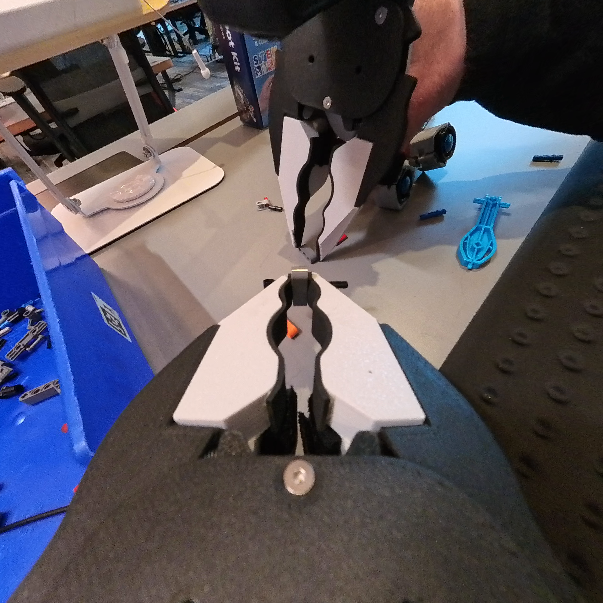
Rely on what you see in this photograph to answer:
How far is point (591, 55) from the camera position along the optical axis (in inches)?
6.34

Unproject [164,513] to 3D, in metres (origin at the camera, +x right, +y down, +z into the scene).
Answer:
(-0.024, 0.037, 0.045)

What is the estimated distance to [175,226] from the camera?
0.306 m

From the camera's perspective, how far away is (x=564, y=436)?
0.121 m

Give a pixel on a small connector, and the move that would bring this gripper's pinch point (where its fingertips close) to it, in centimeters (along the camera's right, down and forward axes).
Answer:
(265, 206), offset (-4.2, -9.5, 14.3)

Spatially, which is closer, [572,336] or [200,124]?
[572,336]

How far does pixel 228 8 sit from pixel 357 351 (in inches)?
4.75

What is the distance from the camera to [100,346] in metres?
0.132

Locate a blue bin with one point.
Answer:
(65, 293)

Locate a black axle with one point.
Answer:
(339, 284)

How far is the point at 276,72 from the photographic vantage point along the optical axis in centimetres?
16.4

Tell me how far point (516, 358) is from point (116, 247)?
1.272 ft

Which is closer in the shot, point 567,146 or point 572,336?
point 572,336

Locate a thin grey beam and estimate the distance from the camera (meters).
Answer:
(300, 289), 0.129 meters

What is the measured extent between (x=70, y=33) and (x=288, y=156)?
9.53 inches

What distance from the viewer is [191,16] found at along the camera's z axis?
3.546m

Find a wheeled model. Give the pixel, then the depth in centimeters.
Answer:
(424, 153), 26.1 centimeters

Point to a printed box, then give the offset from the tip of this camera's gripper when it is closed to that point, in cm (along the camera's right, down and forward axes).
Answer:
(251, 71), offset (-7.3, -31.6, 21.3)

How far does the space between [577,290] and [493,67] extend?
15.7cm

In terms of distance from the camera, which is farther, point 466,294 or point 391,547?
point 466,294

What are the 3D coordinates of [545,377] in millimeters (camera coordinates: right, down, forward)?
(132, 41, 137)

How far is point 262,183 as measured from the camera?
331 mm

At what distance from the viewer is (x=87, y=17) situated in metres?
0.231
